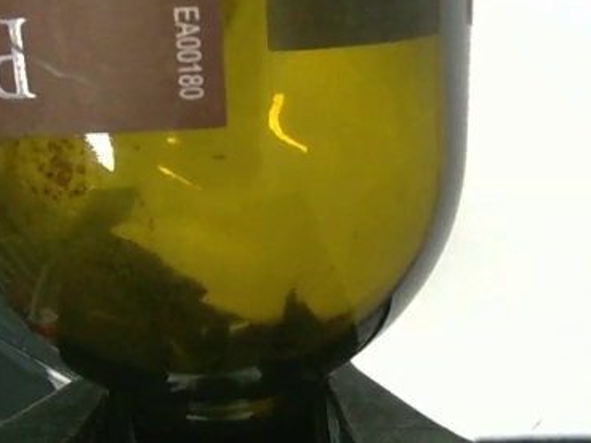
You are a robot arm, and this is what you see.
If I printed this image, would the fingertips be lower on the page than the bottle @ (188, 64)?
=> yes
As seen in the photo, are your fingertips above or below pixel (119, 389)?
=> above
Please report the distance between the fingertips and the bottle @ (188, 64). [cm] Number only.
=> 8.8
